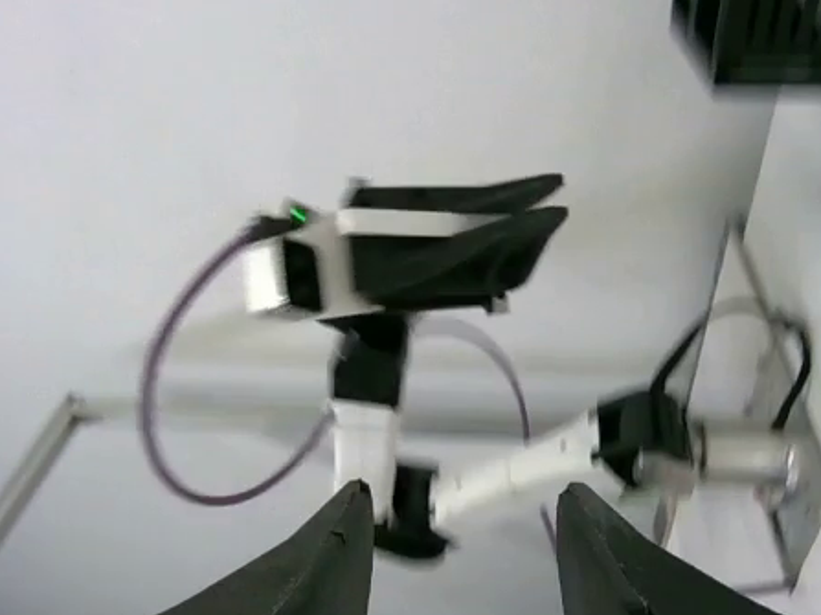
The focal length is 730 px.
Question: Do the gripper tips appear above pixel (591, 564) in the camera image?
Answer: yes

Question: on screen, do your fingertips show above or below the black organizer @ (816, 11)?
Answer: below

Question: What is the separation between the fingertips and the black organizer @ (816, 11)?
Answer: around 42.1cm

